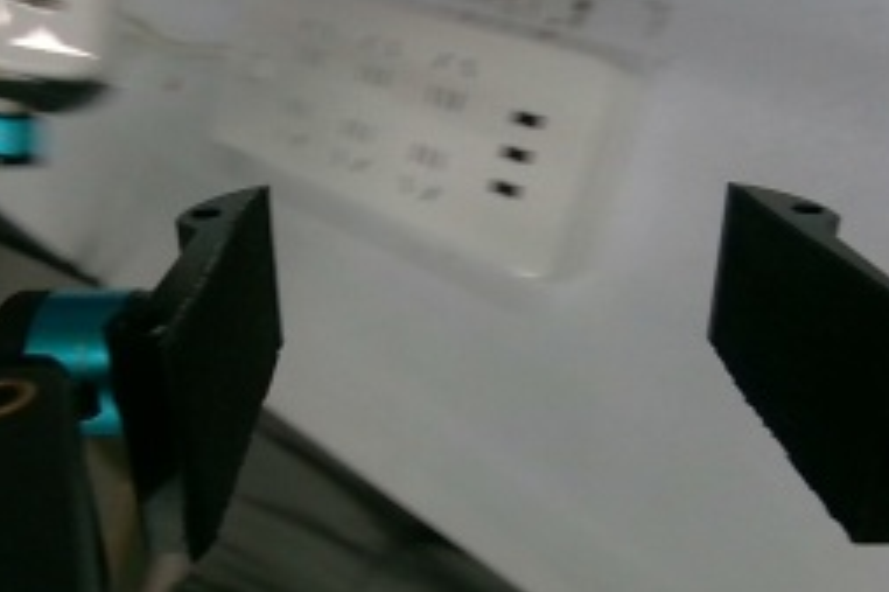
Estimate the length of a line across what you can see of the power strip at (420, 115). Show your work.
Physical span ≈ 8.9 cm
Endpoints: (386, 220), (453, 17)
Apparent span = sqrt((453 - 386)^2 + (220 - 17)^2) = 214 px
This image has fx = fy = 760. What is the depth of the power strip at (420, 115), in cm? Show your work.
Depth = focal length * physical span / apparent span = 760 * 8.9 / 214 = 31.6 cm
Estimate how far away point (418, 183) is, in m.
0.321
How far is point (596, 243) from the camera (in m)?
0.301
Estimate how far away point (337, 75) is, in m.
0.350
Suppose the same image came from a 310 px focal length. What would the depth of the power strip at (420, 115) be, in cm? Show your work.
Depth = focal length * physical span / apparent span = 310 * 8.9 / 214 = 12.9 cm
